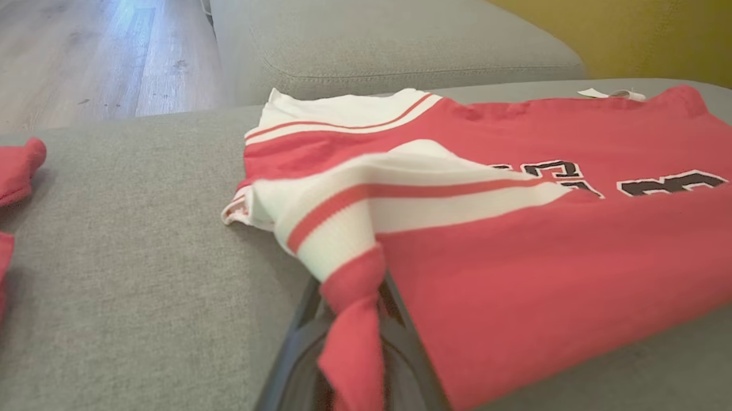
camera-to-pixel (13, 198) distance: 19.2 centimeters
distance from camera to pixel (30, 224): 19.0 centimeters
pixel (201, 165)/pixel (137, 13) closer to camera: Pixel (201, 165)
